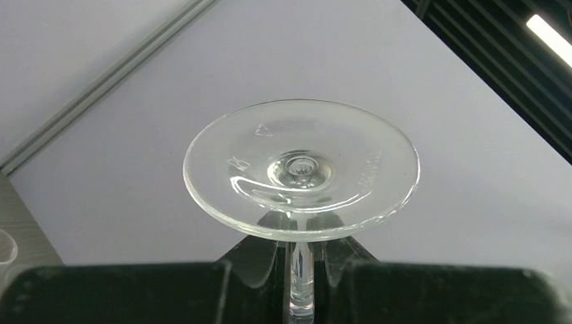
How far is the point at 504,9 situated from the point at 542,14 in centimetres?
21.9

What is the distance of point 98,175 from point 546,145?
0.959m

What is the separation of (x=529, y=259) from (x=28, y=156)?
3.590 feet

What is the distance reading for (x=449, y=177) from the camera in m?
0.707

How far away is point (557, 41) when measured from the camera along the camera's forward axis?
5.905 ft

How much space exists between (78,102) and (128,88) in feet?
0.369

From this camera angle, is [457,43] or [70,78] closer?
[70,78]

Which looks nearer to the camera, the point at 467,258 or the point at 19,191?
the point at 467,258

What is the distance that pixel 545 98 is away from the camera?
2170mm

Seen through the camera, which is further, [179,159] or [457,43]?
[457,43]

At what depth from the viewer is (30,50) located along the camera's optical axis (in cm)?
66.7

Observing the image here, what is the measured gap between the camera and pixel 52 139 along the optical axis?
84.1 centimetres

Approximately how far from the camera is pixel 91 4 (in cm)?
67.1

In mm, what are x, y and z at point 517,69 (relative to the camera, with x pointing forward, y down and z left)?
(2197, -592, -1487)

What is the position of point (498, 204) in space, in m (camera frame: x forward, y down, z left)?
(0.686, 0.085, -0.426)

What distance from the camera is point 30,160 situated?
2.765ft

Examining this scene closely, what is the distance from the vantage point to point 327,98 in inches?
30.25
